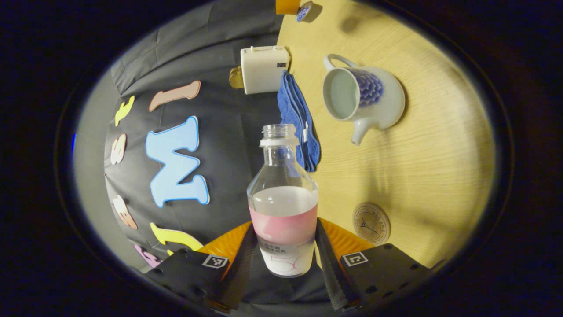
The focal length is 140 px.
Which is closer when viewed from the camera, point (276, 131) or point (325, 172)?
point (276, 131)

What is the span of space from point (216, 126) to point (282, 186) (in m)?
0.503

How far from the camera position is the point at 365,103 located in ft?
0.304

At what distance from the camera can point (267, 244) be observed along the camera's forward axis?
0.096m

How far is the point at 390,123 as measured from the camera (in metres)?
0.111

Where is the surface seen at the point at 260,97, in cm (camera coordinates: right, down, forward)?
(-8.7, -28.6, 51.4)

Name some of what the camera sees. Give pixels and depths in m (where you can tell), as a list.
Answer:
- water bottle [283, 200]
- teapot [364, 99]: 0.090 m

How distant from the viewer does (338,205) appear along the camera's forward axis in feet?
1.011

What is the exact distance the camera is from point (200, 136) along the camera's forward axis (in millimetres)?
484

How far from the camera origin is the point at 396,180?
0.137 m

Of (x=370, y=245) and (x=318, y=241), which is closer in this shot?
(x=370, y=245)

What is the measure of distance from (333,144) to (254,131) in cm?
32.8

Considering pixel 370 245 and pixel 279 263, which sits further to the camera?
pixel 279 263

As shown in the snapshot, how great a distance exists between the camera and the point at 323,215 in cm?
41.1

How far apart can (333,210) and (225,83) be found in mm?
620

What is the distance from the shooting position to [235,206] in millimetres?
469

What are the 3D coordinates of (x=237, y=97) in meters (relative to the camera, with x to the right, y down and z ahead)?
(-0.175, -0.283, 0.485)

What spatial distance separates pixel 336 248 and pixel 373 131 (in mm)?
177
